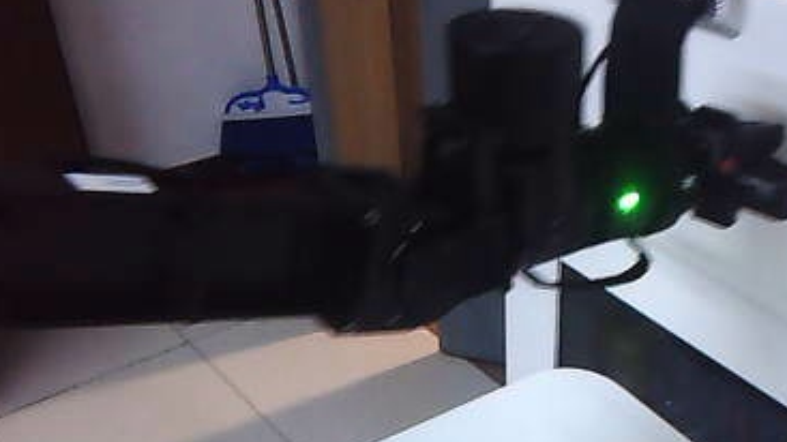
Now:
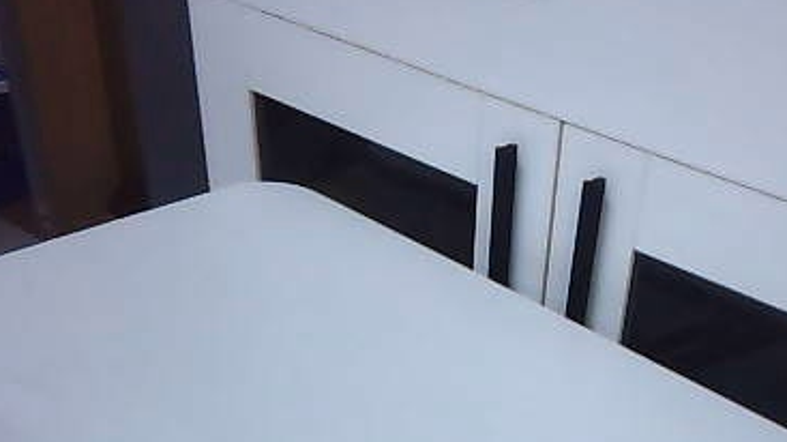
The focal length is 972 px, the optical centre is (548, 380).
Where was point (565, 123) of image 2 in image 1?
out of view
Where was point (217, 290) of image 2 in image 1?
out of view
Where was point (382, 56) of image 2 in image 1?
[708, 271]
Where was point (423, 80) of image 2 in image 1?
[752, 305]
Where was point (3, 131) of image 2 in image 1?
[304, 148]
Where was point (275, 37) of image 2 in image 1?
hidden
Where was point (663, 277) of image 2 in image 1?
out of view
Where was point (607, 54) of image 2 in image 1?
out of view
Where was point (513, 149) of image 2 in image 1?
out of view
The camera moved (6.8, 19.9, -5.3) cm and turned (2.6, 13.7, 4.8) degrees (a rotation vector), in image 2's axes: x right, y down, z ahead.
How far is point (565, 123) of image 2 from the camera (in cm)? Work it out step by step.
Same point in image 1: out of view, so can't triangulate
Estimated depth ≈ 66.7 cm
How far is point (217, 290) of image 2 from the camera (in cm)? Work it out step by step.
Same point in image 1: out of view, so can't triangulate
Estimated depth ≈ 66.5 cm
